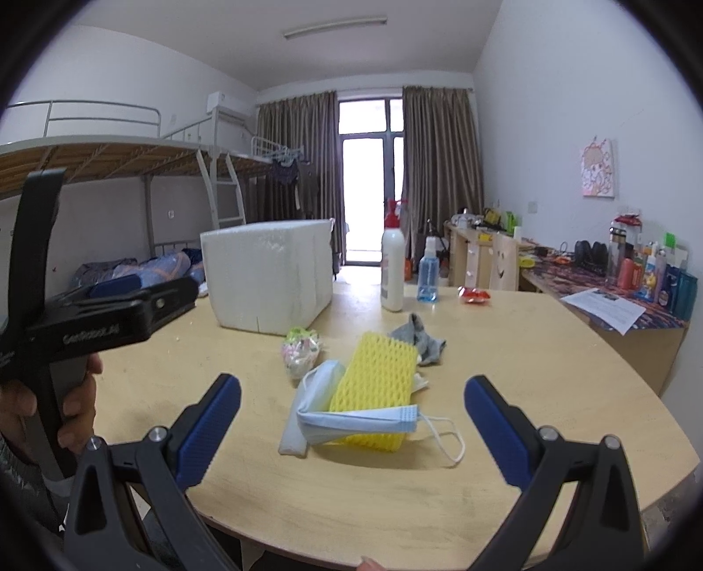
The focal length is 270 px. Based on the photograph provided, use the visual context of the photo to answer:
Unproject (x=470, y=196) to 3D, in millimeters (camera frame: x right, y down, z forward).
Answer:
(1582, -1371, 3179)

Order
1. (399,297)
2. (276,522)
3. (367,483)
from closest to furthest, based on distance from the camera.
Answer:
(276,522) → (367,483) → (399,297)

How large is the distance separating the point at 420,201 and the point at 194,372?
353.1cm

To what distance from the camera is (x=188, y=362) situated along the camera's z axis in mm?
316

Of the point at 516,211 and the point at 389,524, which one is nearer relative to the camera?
the point at 389,524

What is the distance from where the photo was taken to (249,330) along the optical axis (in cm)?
40.6

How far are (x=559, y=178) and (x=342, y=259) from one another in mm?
3082

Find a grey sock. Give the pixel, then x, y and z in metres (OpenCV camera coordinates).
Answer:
(418, 338), at (0.081, 0.048, 0.324)

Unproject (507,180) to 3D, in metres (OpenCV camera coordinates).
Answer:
(1.553, -1.192, 2.183)

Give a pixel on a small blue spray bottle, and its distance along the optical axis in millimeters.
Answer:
[427,276], 510 millimeters

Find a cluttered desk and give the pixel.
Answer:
(606, 286)

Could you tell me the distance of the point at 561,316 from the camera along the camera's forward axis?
434mm

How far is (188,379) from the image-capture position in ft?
0.919

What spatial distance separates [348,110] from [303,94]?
0.763m

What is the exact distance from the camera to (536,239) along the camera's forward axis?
1.647 meters

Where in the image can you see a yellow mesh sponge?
(377,387)

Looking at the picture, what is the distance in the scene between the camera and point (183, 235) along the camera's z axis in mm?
2587

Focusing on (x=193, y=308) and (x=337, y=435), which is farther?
(x=193, y=308)

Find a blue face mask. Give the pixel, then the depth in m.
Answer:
(356, 421), 0.170 m

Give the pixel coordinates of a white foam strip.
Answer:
(294, 440)

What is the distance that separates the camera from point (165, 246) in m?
2.204

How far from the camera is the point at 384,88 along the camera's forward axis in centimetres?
299.1

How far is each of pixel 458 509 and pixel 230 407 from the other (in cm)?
16.6
